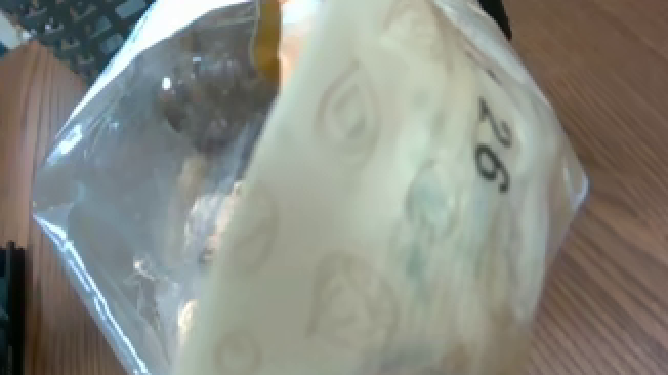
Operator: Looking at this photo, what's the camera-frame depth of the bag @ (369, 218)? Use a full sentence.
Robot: The estimated depth of the bag @ (369, 218) from the camera is 2.9 inches.
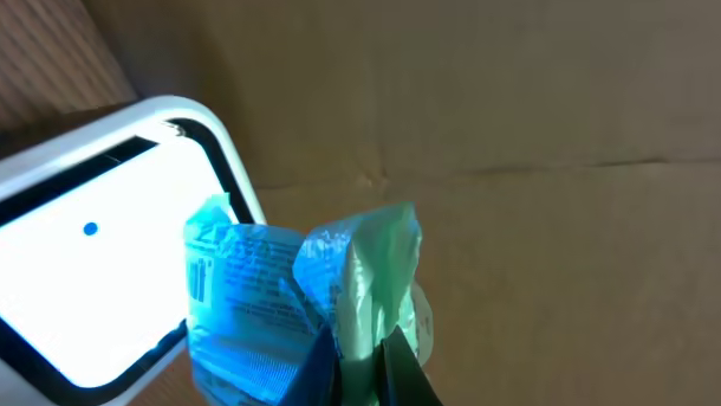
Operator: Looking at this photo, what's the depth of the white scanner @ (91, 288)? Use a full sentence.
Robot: The estimated depth of the white scanner @ (91, 288) from the camera is 4.4 inches.
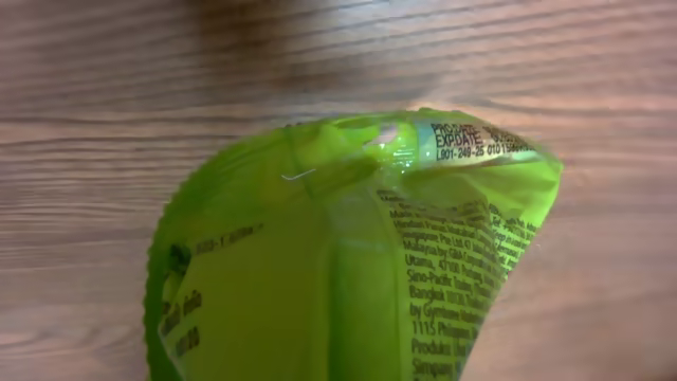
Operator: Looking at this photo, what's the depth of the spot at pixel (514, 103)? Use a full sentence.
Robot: The estimated depth of the spot at pixel (514, 103) from the camera is 7.1 inches.
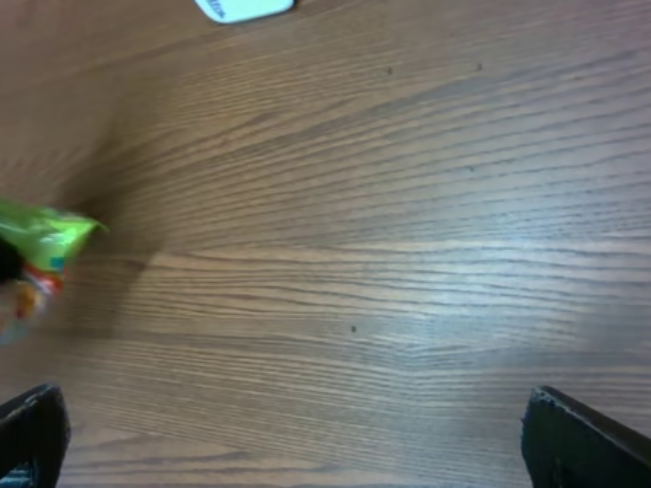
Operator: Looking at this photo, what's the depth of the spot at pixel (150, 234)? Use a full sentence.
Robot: The estimated depth of the spot at pixel (150, 234) from the camera is 17.2 inches.
